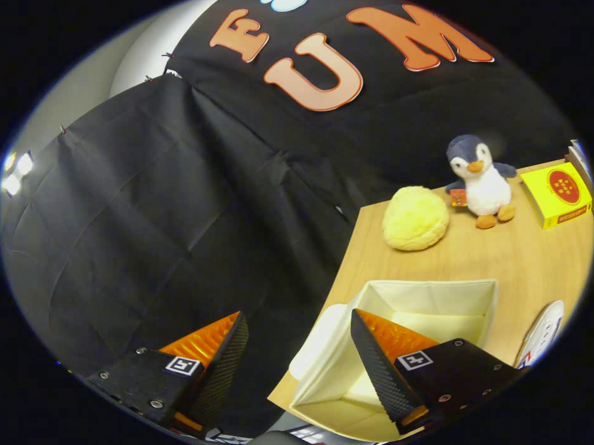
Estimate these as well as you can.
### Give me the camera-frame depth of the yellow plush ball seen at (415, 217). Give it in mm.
The yellow plush ball seen at (415, 217) sits about 385 mm away.

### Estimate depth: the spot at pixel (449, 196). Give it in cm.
Roughly 47.3 cm.

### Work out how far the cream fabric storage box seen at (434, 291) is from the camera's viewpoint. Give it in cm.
22.2 cm or so.

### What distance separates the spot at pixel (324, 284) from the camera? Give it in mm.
Depth: 1025 mm.

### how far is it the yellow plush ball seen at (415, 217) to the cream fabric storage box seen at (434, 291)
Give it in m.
About 0.211 m apart.

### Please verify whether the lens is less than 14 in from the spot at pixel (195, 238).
no

